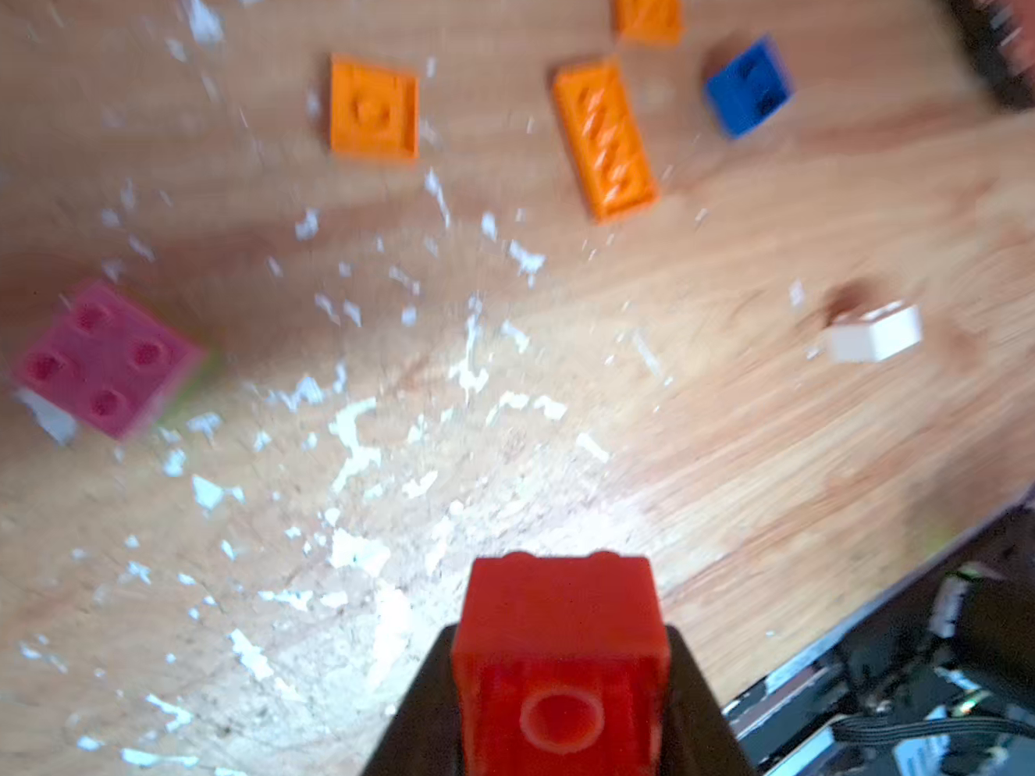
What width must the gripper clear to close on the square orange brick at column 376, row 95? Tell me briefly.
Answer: I'd say 33 millimetres.
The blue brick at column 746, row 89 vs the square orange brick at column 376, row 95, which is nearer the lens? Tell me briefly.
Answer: the square orange brick
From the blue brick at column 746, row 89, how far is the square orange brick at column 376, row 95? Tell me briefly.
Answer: roughly 178 millimetres
